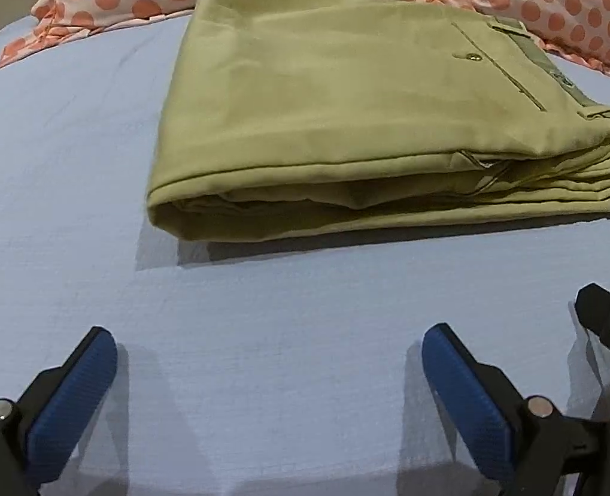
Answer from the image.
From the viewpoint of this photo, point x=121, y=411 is 3.9 inches away.
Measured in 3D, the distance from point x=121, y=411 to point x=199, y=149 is 3.6 inches.
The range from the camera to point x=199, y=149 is 4.7 inches.
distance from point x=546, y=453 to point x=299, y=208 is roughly 4.5 inches
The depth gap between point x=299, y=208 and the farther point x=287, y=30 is 2.6 inches.
